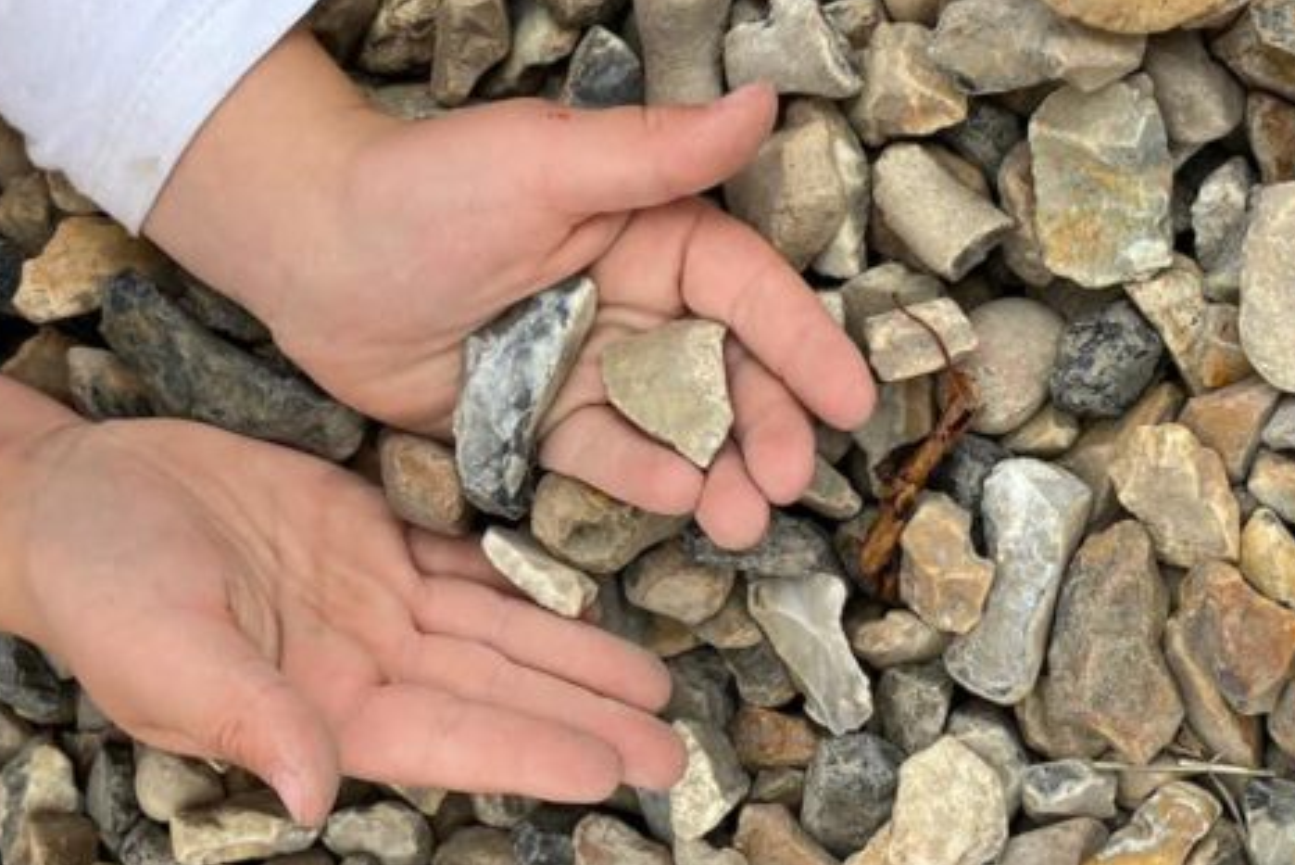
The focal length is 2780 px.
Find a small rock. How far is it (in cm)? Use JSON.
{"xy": [1021, 577], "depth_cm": 54.4}
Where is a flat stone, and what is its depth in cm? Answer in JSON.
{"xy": [220, 376], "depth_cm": 57.3}
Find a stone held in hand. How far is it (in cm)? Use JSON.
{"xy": [673, 385], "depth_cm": 52.2}
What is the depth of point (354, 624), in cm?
55.3
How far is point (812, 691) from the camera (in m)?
0.560
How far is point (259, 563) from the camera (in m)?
0.553
